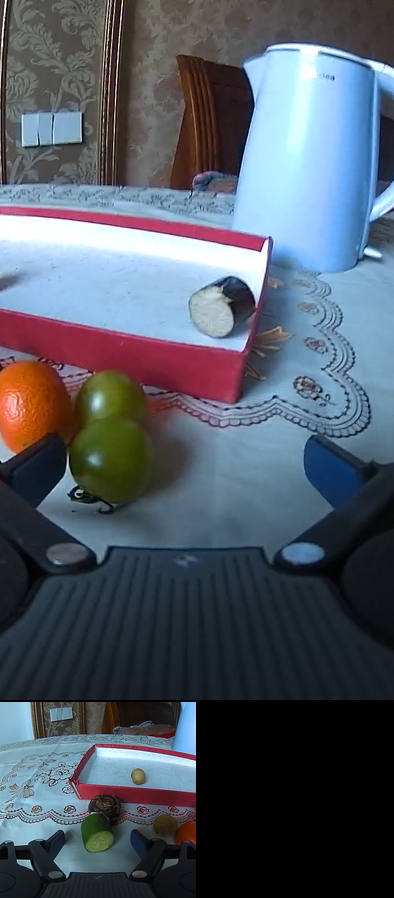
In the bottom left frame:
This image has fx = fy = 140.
**Question:** What's the camera's distance to the floral tablecloth at 23,786? Give it in centimeters. Leave out the unit.
**Answer:** 25.4

**Question:** Please compute the straight-line distance between the brown round fruit at 165,825 and the floral tablecloth at 23,786. Give it in centimeters. Leave out the unit.
**Answer:** 25.5

**Question:** How much more depth does the spot at 138,730 have than the brown round fruit at 165,825? Give it in centimeters. Leave out the unit.
**Answer:** 91.6

